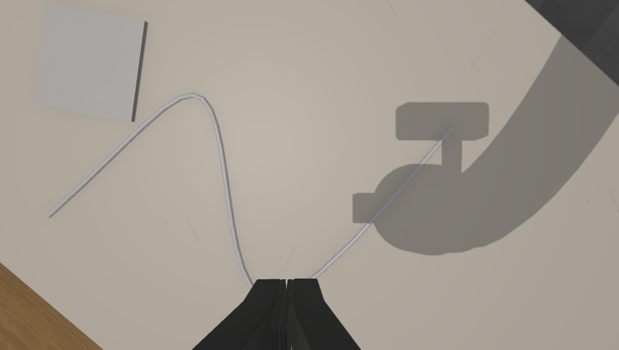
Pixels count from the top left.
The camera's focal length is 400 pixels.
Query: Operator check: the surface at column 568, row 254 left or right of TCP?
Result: Easy: right.
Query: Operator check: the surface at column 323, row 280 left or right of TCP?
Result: Easy: right.
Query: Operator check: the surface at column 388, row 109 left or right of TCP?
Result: Easy: right.
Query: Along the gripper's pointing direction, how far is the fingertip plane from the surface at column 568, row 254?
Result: 23.5 cm or so.
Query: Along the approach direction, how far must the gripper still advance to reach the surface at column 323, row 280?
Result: 24.5 cm ahead.
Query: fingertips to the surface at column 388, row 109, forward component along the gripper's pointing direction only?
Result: 24.5 cm in the pointing direction.
